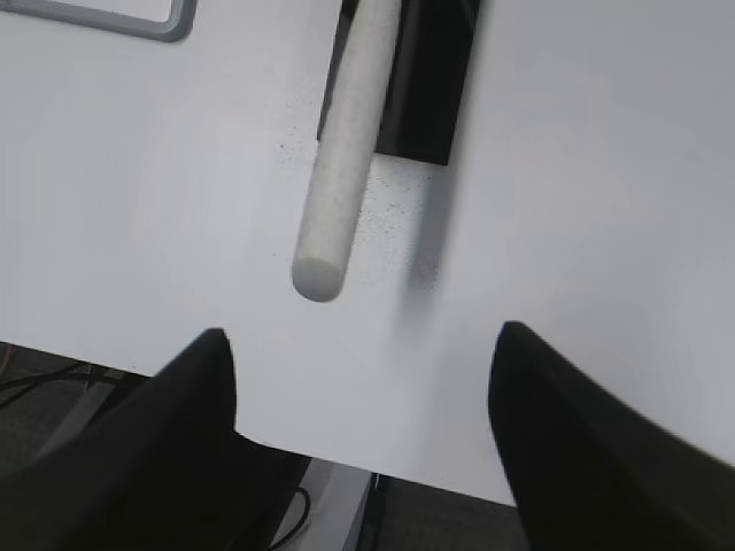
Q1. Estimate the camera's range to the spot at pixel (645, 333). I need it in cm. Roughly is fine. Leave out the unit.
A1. 32

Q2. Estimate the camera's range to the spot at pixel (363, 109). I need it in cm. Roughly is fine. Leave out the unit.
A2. 19

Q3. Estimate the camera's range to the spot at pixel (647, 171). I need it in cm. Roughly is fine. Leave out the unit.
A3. 32

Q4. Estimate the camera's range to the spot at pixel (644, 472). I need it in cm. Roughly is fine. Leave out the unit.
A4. 7

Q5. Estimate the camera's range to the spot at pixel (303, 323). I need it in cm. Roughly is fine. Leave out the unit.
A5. 34

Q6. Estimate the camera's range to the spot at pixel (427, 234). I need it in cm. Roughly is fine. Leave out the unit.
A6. 33

